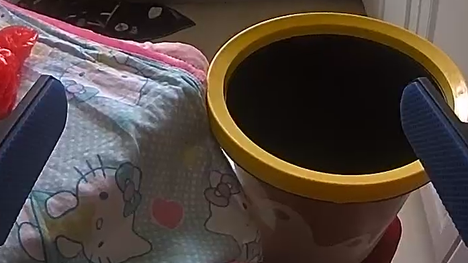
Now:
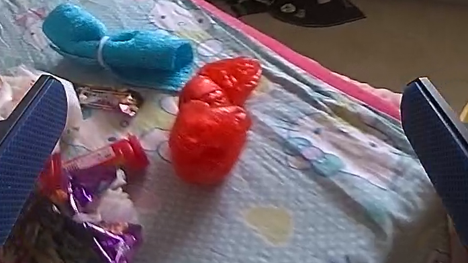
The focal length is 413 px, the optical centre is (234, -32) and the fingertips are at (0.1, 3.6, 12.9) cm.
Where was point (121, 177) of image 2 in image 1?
out of view
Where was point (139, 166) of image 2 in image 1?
out of view
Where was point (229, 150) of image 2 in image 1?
[3, 84]
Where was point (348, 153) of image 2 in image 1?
[104, 85]
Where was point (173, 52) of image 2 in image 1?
out of view
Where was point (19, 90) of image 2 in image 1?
out of view
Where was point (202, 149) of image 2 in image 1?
out of view
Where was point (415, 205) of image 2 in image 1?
[158, 115]
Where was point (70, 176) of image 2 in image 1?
out of view
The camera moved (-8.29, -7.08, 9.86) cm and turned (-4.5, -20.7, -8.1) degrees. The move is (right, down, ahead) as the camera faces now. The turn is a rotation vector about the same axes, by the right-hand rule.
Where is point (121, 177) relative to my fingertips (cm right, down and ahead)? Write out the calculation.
Match in image 1: out of view, so can't triangulate
Depth by eye ≈ 24.8 cm
Right of the camera ≈ -7.7 cm
Down from the camera ≈ 14.3 cm
Offset = (right, down, depth) − fingertips = (-7.7, 14.3, 24.8) − (0.1, 3.6, 12.9) = (-7.8, 10.7, 11.9) cm
Between the fingers? no
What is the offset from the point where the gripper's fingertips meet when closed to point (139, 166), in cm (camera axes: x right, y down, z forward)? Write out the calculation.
Match in image 1: out of view, so can't triangulate
Depth by eye ≈ 26.8 cm
Right of the camera ≈ -6.8 cm
Down from the camera ≈ 14.4 cm
Offset = (right, down, depth) − fingertips = (-6.8, 14.4, 26.8) − (0.1, 3.6, 12.9) = (-6.9, 10.8, 13.9) cm
Between the fingers? no
